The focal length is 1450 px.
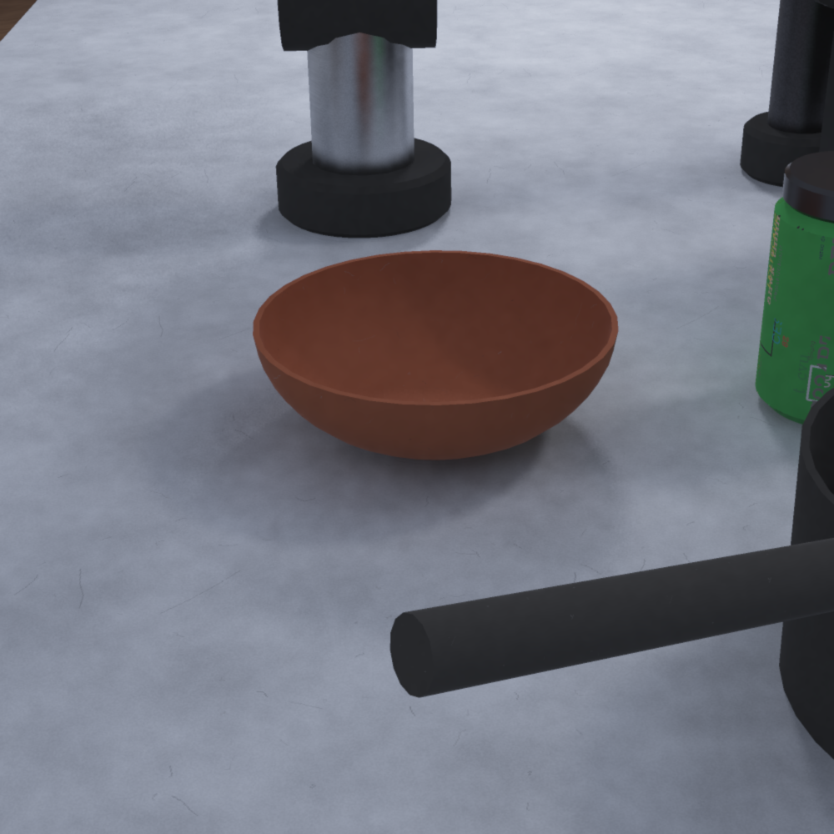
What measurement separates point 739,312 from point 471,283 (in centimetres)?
16.4

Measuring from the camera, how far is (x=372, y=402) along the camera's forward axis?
0.62 m

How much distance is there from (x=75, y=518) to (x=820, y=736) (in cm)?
33.0

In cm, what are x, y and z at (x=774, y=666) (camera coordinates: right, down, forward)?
(13.4, 9.4, 54.7)

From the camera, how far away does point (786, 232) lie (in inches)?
26.56

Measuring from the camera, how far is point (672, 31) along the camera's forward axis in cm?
139.1

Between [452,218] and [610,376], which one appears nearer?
[610,376]

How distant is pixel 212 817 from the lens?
1.582 ft

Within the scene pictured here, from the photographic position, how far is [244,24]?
56.63 inches

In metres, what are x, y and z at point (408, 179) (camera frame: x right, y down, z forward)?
(-0.006, -0.151, 0.927)

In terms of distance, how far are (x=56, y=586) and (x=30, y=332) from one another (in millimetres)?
256

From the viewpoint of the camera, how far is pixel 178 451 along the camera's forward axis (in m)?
0.70

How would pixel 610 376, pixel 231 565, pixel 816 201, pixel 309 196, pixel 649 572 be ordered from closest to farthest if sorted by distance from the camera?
1. pixel 649 572
2. pixel 231 565
3. pixel 816 201
4. pixel 610 376
5. pixel 309 196

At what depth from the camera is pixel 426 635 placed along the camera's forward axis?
0.36 m

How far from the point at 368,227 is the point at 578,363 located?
0.830ft

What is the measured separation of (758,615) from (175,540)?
29.1cm

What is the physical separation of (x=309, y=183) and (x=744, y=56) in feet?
1.82

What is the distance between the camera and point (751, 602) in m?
0.42

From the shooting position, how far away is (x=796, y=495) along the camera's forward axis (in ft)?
1.67

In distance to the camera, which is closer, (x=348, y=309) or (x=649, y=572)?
(x=649, y=572)

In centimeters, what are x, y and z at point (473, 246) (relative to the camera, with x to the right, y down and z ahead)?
(3.6, -10.8, 92.0)

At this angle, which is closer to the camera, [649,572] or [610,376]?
[649,572]

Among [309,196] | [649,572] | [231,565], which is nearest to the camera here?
[649,572]
